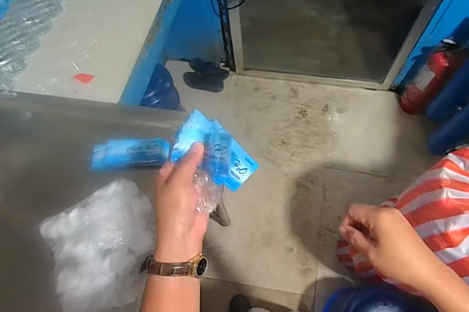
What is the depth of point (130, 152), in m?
0.556
